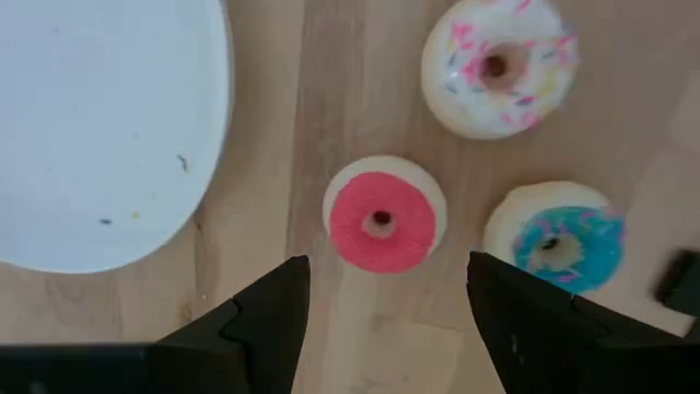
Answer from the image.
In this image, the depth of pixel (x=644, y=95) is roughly 13 cm.
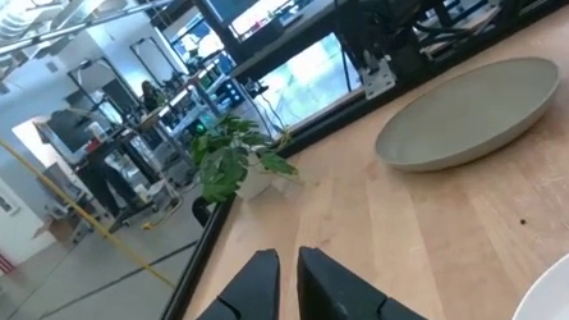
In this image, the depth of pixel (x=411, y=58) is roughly 66 cm.
